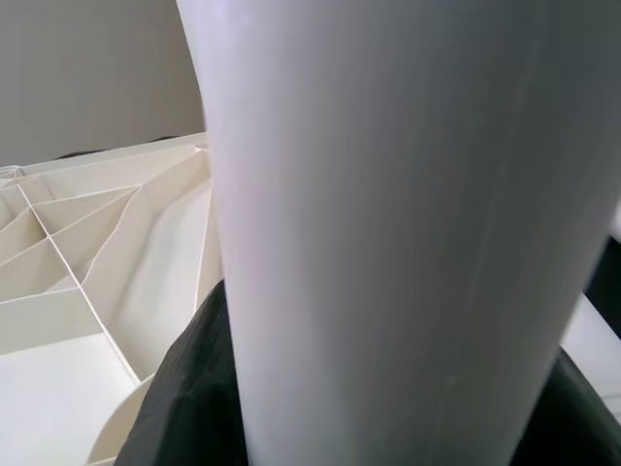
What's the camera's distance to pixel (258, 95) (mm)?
46
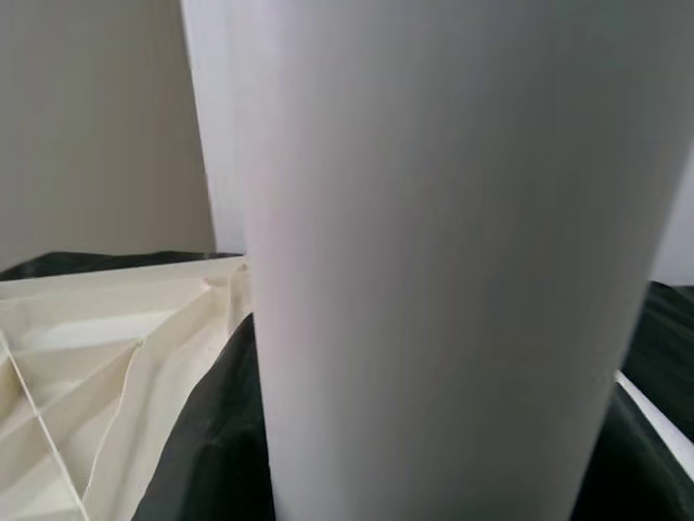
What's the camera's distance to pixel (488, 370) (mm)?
51
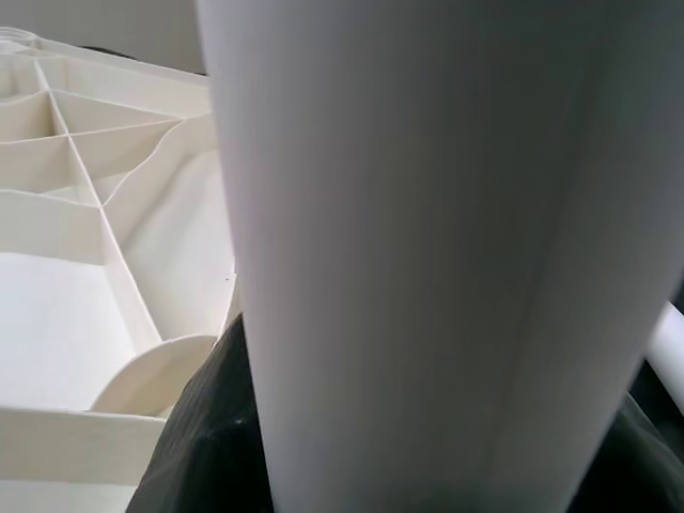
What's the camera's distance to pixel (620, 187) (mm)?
44
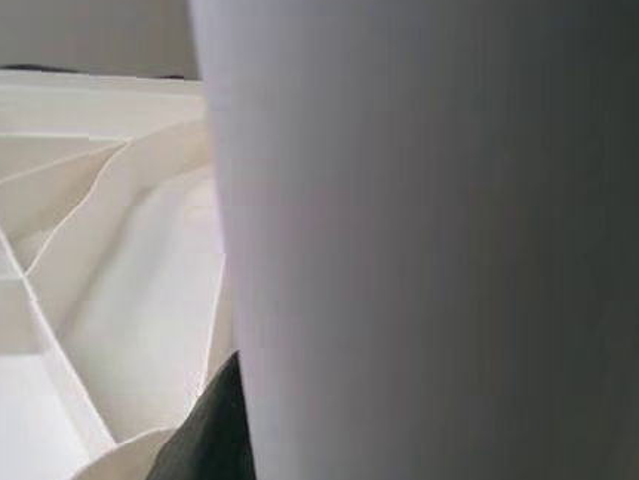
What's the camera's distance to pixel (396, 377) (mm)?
50
